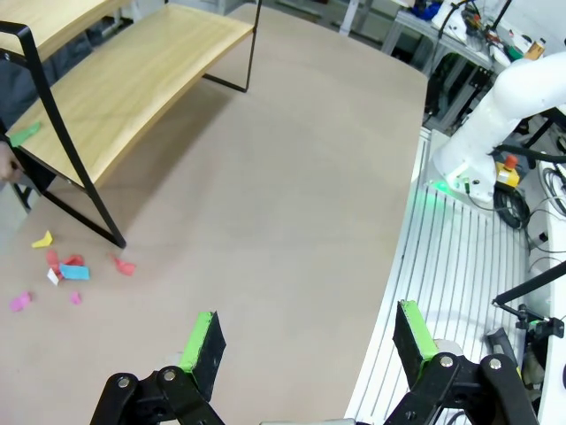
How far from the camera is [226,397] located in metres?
0.377

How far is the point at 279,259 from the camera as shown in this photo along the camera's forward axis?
0.484 m

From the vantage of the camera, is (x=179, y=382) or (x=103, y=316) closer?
(x=179, y=382)

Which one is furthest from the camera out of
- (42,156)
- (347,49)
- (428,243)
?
(347,49)

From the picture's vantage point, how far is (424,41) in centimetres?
210.2

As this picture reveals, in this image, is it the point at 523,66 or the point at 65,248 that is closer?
the point at 65,248

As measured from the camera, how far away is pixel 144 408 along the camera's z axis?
0.088m

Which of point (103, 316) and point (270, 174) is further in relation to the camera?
point (270, 174)

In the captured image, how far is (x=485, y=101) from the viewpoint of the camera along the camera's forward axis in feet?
2.157

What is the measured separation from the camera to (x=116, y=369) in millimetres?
361

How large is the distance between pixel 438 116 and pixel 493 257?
1581 millimetres

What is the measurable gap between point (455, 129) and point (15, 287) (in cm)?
267.1

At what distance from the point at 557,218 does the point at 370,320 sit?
76.1cm

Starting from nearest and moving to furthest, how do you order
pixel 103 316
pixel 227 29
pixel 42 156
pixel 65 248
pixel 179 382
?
pixel 179 382 → pixel 42 156 → pixel 103 316 → pixel 65 248 → pixel 227 29

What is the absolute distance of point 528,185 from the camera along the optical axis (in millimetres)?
1003

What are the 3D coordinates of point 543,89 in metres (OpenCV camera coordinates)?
(0.528, -0.261, 0.465)

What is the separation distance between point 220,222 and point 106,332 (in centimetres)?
24.1

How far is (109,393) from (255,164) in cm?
50.0

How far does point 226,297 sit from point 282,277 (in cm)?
8.7

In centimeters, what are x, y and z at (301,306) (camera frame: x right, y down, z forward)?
(2.3, 12.9, 45.6)

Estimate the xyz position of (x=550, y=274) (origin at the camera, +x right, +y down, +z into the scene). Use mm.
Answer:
(471, 100, 425)

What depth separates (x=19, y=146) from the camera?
31.3cm

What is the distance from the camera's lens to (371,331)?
0.455 meters
